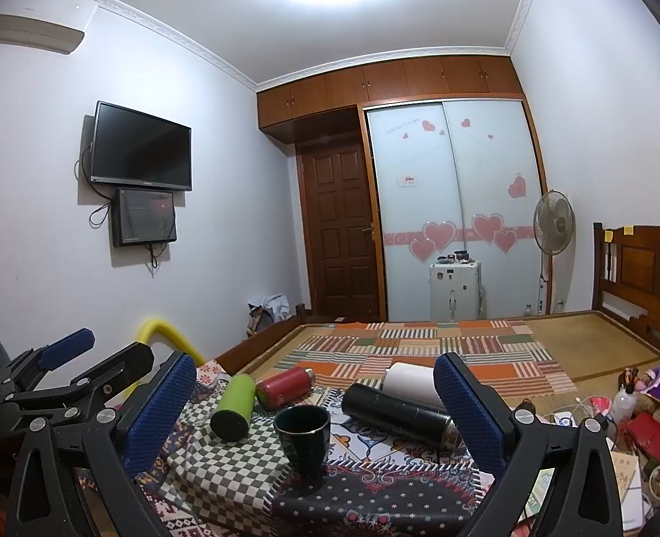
[request] How far does the surface at <544, 300> lie from the point of view of this shot? Round it.
[reply] Approximately 6 ft.
[request] The surface at <259, 344> and the surface at <225, 170>: which one is nearer to the camera?
[reply] The surface at <259, 344>.
[request] The surface at <472, 263> closer than 10 ft to the lens? Return a boolean.
[reply] True
[request] Tell me if the surface at <326, 380> is nearer to the camera than 5 ft. Return a boolean.
[reply] True
[request] Which is closer to where the photo was taken from, the surface at <341, 429> or the surface at <269, 403>?
[reply] The surface at <341, 429>.
